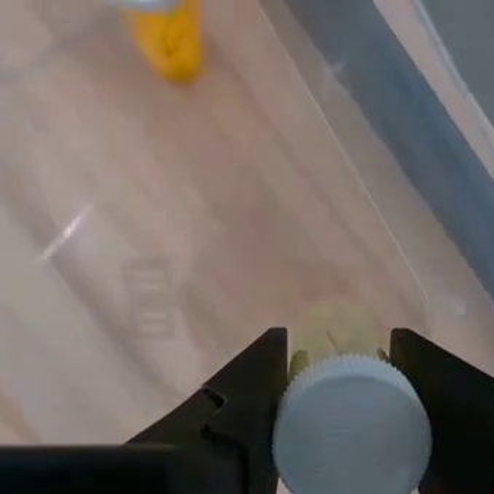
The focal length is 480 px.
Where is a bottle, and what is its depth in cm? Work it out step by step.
Pixel: (350, 424)
Edge pixels: (280, 401), (430, 426)
Span in the image = √((430 - 280)² + (426 - 401)²) = 152 px
Actual span ≈ 2.4 cm
Distance = focal length × actual span / span in the image = 480 × 2.4 / 152 = 7.6 cm
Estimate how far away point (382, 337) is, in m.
0.187
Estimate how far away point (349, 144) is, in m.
0.182
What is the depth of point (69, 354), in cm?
17.4
